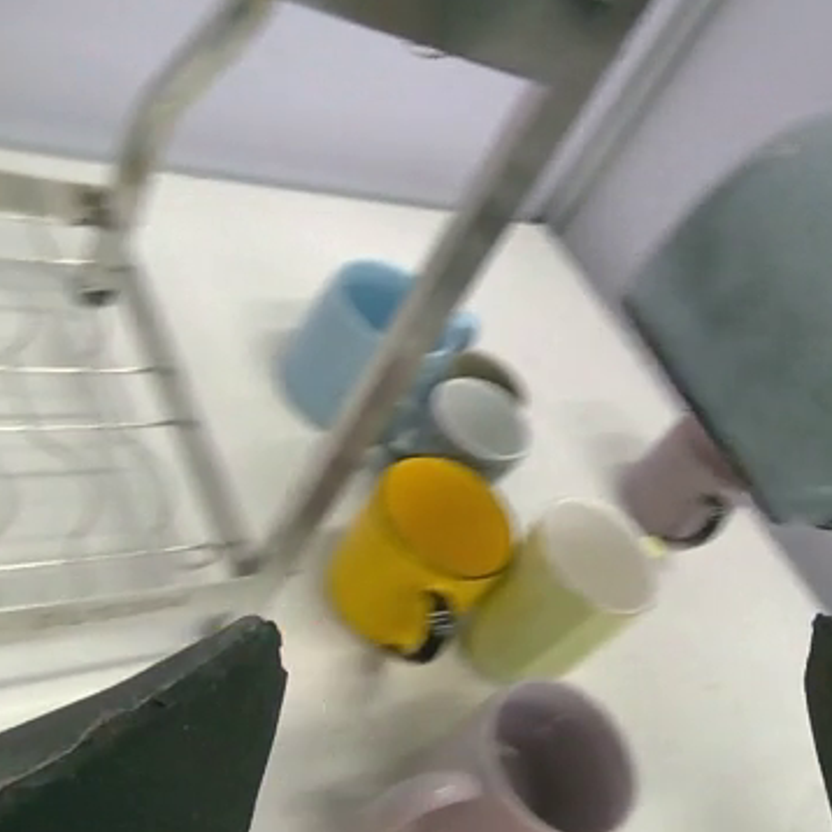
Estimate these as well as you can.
Input: What distance along the pointing axis separates the jaws from the pale green cup? Roughly is fine.
Output: Roughly 22 cm
Input: gripper has to go left to reach the pale green cup? Answer yes or no.
Output: No
